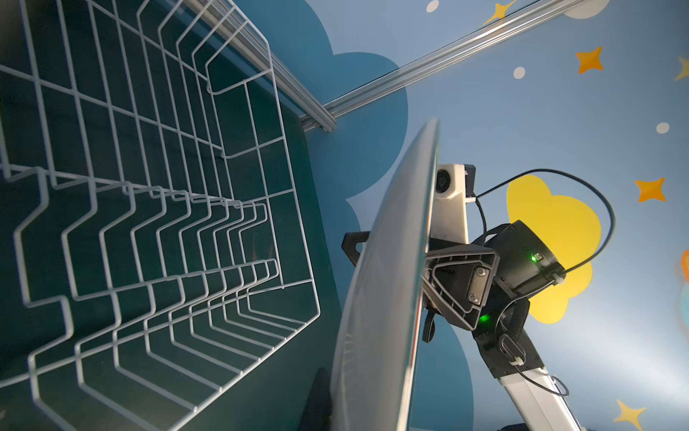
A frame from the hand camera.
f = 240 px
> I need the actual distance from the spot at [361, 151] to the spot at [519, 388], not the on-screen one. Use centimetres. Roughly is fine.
63 centimetres
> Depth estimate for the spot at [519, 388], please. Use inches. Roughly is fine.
12 inches
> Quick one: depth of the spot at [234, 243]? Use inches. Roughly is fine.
15 inches
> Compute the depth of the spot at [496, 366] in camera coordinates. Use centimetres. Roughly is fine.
30 centimetres
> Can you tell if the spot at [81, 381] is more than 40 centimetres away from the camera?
no
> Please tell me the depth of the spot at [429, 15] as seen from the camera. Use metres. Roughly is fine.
0.52 metres
